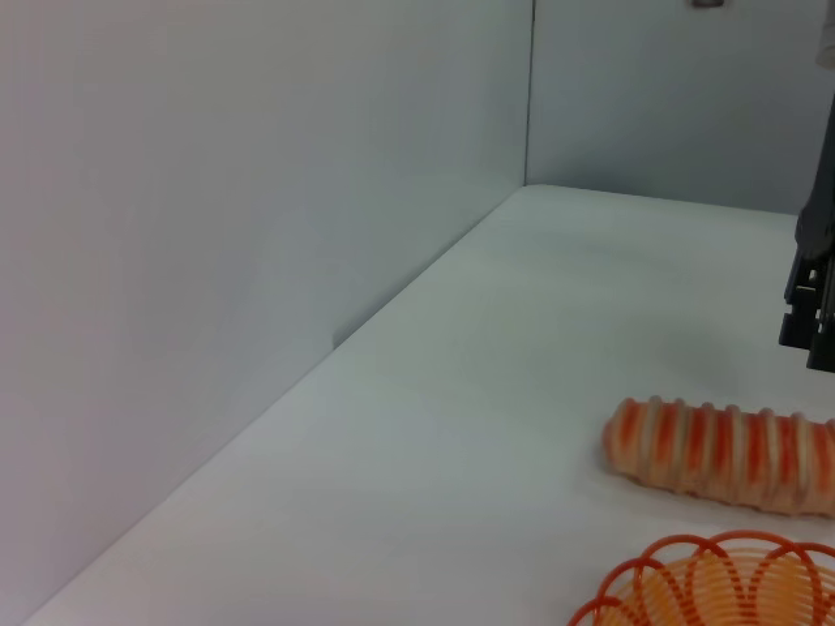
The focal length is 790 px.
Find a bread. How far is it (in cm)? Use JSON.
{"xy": [766, 462], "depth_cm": 40.6}
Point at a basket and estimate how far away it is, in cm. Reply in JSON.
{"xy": [740, 577], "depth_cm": 36.6}
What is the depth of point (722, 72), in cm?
72.0
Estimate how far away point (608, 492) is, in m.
0.440
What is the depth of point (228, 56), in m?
0.415
